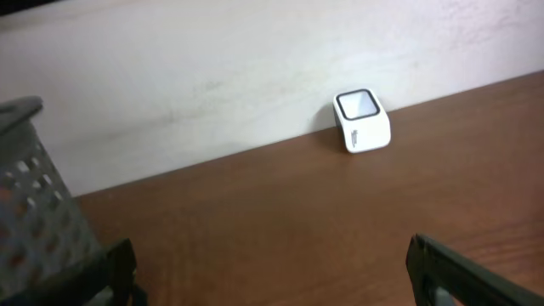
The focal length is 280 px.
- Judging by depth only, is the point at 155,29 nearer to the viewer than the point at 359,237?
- no
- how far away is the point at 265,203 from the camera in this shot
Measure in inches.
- 19.4 in
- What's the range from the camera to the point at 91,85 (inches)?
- 21.7 in
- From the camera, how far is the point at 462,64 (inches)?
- 25.3 in
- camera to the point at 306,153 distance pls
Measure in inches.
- 23.6 in
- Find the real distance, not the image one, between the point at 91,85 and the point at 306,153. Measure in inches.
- 18.2 in
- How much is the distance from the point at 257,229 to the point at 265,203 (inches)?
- 2.3 in
